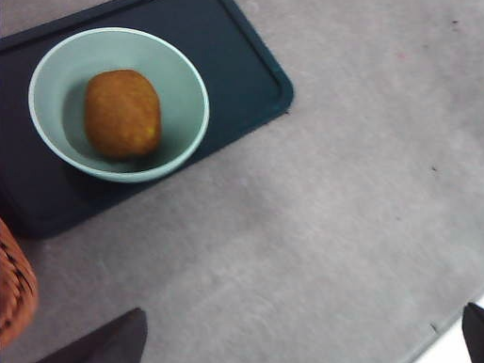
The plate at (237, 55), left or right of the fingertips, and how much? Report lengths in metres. Left 0.068 m.
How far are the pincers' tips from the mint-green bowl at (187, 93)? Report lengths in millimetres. Roughly 281 mm.
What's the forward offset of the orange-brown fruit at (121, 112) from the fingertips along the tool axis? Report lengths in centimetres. Roughly 22.5 cm.
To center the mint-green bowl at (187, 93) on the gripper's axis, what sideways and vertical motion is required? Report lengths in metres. Left 0.098 m, up 0.041 m.
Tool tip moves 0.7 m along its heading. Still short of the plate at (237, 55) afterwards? No.
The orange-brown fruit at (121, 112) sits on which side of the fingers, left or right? Left.
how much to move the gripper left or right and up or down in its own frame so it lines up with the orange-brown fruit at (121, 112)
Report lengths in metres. Left 0.140 m, up 0.030 m.
